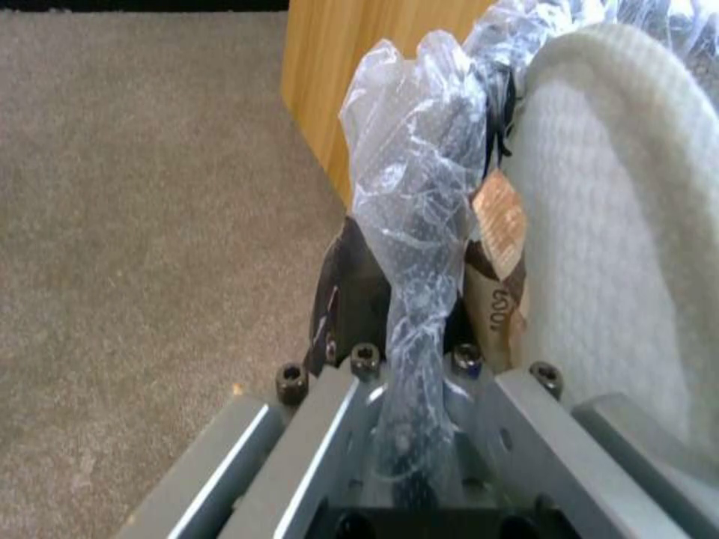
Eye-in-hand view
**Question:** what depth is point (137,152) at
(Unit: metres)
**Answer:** 0.552 m.

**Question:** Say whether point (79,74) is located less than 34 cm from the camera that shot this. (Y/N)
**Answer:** N.

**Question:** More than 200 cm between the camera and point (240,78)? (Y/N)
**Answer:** N.

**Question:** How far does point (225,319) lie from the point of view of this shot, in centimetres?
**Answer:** 46.1 cm.

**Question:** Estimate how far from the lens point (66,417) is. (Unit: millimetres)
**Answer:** 360 mm.

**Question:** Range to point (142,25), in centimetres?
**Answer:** 71.3 cm.

